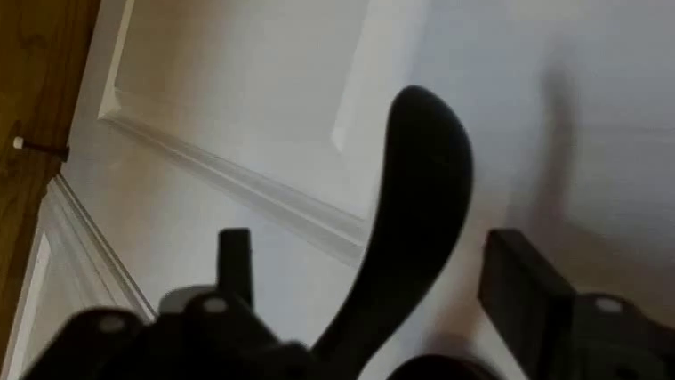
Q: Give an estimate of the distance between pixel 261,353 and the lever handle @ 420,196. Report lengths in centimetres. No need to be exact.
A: 9 cm
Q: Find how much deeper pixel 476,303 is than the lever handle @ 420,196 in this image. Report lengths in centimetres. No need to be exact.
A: 3 cm
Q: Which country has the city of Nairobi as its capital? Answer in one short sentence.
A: Nairobi is the capital of Kenya.
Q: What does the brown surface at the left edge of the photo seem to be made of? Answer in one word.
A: Wood
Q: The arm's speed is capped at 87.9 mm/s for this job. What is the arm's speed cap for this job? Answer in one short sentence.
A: The arm's speed is capped at 87.9 mm/s.
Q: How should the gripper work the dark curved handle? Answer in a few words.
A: Grip it gently and turn slowly
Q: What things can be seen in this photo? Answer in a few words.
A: White panelled doors, black handle, door stop, wooden floor, gripper
